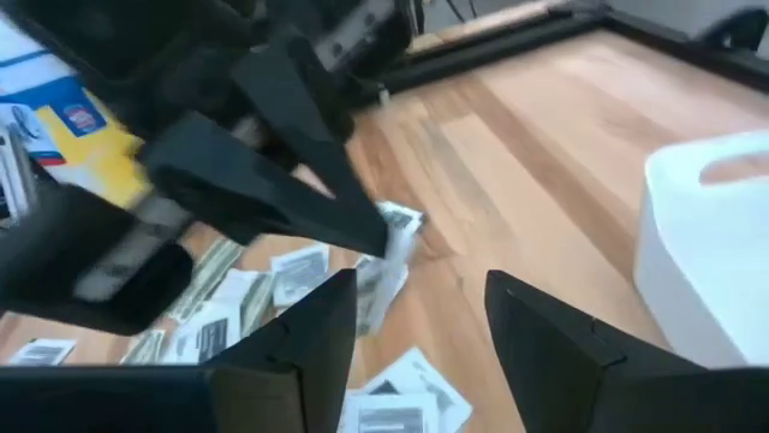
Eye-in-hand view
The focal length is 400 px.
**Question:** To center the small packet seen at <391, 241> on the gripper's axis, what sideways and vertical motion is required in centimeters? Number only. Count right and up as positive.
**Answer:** [-1.2, 0.3]

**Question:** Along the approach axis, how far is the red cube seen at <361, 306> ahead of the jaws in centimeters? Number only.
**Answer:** no red cube in view

